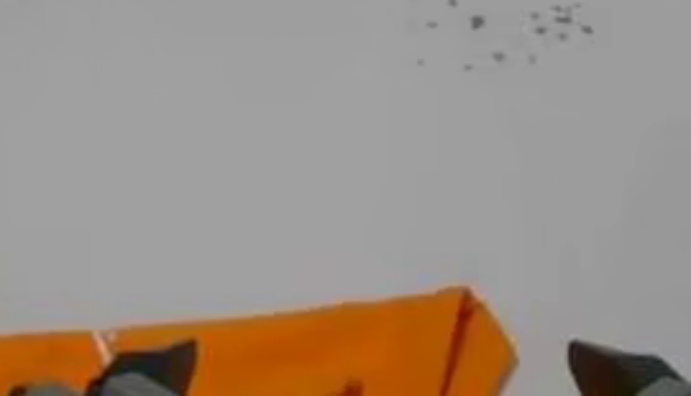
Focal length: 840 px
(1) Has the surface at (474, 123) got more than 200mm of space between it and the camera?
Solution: yes
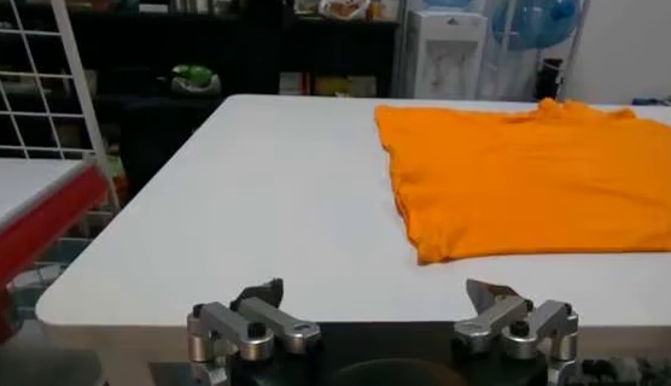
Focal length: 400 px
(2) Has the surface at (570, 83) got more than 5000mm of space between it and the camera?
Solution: no
